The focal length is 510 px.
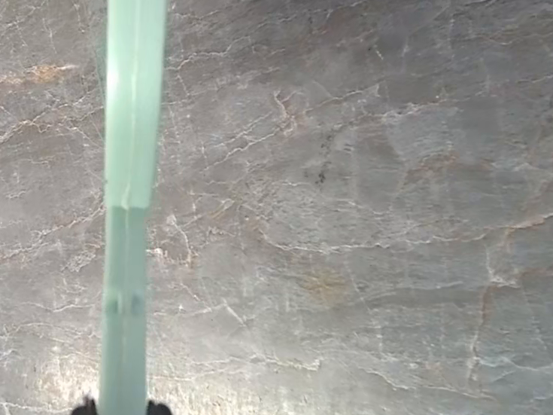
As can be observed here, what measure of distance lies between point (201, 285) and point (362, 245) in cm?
8.6

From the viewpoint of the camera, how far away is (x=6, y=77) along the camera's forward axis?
302mm

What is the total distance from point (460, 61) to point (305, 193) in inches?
3.65

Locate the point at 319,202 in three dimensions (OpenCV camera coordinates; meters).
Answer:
(0.019, -0.004, 0.284)

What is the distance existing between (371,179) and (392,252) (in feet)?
0.113

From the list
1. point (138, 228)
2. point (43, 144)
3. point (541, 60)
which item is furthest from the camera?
point (43, 144)

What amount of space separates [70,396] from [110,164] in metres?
0.261

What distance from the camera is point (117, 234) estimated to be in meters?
0.096

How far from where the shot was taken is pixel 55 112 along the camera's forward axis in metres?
0.299

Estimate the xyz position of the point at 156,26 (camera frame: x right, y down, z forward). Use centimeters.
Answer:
(-1.9, -2.8, 8.0)

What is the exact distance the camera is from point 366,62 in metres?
0.280

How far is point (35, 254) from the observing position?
0.303 meters

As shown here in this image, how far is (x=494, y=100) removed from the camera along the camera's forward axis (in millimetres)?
275

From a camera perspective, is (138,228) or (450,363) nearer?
(138,228)

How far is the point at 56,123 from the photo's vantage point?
299 millimetres

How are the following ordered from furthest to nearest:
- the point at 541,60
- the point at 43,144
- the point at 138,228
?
the point at 43,144, the point at 541,60, the point at 138,228

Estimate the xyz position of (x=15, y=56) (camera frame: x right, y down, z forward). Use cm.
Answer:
(-17.2, -9.4, 30.1)

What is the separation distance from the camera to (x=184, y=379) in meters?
0.295

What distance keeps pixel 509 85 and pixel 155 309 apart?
0.205m

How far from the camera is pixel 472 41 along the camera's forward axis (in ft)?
0.902

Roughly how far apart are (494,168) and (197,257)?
0.485 feet

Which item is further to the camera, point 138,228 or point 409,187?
point 409,187
